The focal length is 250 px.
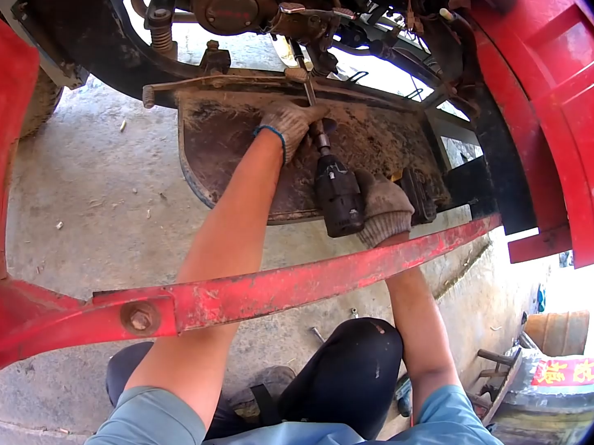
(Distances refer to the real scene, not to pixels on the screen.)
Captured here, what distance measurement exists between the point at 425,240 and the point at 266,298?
0.185 meters

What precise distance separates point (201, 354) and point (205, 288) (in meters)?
0.128

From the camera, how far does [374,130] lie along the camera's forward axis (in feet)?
1.800

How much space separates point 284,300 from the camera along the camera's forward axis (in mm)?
155

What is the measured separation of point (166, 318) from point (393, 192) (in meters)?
0.360

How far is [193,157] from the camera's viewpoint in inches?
14.23

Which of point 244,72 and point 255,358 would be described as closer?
point 244,72

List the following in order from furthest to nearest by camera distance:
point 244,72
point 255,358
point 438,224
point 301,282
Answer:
point 438,224
point 255,358
point 244,72
point 301,282

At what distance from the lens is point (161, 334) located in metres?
0.113

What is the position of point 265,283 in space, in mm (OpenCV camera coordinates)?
(-19, 37, 149)

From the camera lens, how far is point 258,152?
332 mm

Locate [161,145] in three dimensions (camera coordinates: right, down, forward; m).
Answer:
(-0.382, -0.221, 0.616)

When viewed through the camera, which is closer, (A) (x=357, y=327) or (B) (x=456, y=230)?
(B) (x=456, y=230)

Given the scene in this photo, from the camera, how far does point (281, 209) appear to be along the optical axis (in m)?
0.401

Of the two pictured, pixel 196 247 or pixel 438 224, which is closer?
pixel 196 247

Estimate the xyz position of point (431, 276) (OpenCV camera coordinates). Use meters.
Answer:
(0.622, 0.243, 1.019)

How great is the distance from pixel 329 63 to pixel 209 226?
0.439 metres

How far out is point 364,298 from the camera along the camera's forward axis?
81.7 centimetres

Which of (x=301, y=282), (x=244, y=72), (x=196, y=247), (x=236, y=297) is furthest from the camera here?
(x=244, y=72)

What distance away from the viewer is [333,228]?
0.365m

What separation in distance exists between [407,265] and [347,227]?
0.144m

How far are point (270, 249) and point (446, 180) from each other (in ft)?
1.745

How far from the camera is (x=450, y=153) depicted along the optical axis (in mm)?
1301
